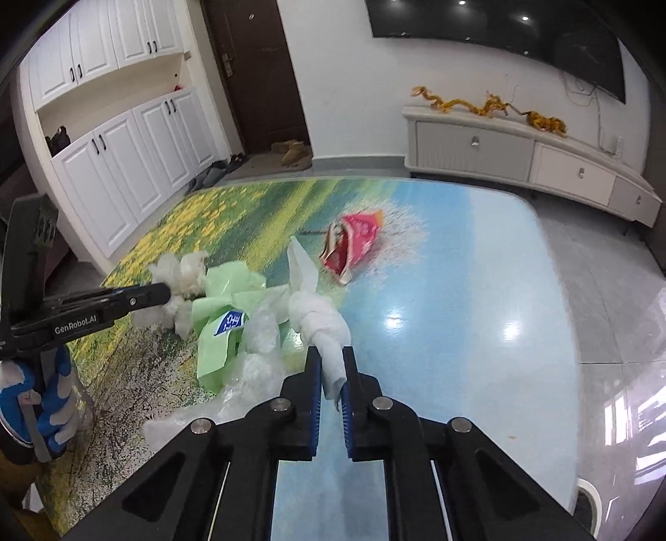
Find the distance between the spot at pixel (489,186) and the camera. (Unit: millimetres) Approximately 1074 mm.
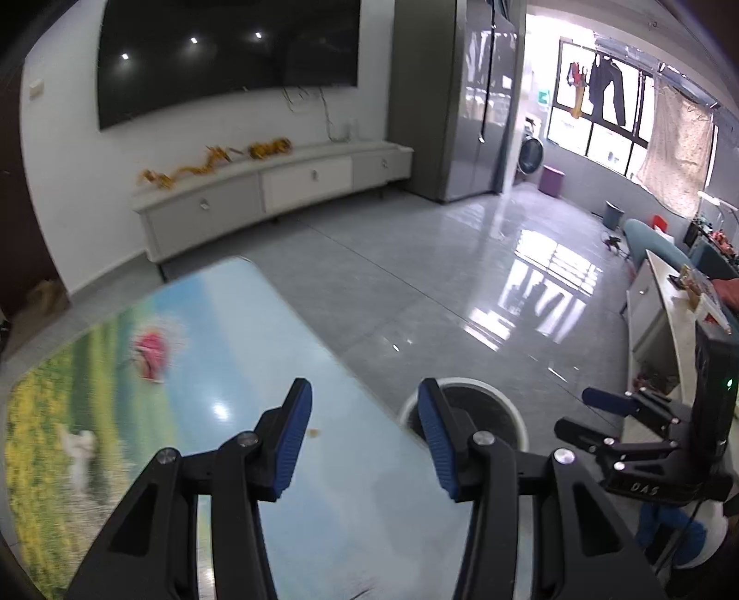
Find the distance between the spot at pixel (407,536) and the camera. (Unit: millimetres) Approximately 173 mm.
